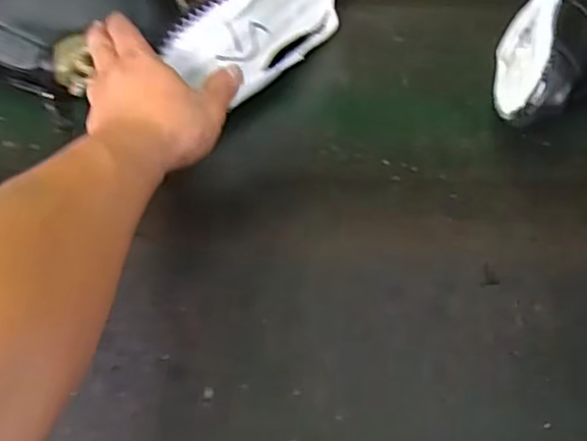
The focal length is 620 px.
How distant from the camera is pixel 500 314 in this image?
39.9 cm

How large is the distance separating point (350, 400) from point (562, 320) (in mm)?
155

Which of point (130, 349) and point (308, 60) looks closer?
point (130, 349)

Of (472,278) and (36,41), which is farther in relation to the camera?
(36,41)

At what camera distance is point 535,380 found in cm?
36.4

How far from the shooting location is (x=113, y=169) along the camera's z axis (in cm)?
34.9

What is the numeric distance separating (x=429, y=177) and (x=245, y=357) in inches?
8.38

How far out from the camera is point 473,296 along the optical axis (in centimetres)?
40.9

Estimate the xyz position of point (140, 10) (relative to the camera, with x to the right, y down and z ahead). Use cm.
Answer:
(-13.3, -18.6, 60.9)

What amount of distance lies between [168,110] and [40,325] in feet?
0.686

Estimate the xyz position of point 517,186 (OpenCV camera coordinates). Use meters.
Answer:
(0.181, -0.027, 0.483)

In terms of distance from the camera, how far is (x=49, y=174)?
32.2 centimetres

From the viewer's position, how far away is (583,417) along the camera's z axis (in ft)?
1.131

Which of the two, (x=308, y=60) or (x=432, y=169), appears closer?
(x=432, y=169)

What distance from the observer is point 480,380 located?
0.367 meters

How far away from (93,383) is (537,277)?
304 millimetres

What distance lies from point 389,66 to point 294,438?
15.32 inches

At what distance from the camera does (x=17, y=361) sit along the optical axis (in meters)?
0.231

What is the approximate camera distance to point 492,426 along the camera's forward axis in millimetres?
345

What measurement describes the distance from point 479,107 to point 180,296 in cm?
30.9

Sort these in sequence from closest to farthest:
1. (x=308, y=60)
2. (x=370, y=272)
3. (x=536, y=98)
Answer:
1. (x=370, y=272)
2. (x=536, y=98)
3. (x=308, y=60)

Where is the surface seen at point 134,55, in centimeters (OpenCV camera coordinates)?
(-10.5, -11.0, 45.9)

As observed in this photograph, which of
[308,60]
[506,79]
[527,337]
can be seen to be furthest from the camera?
[308,60]
